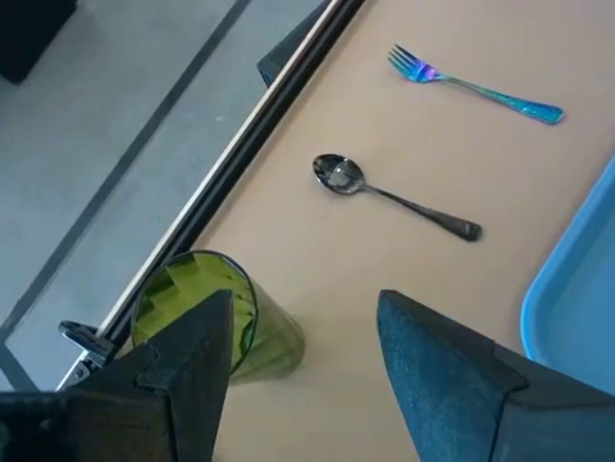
After turning this image 90 degrees to the right, is the tray at (600, 300) in the bottom or top half?

bottom

To centre the tray at (600, 300) in the next shot, should the wrist yaw right or left?

right

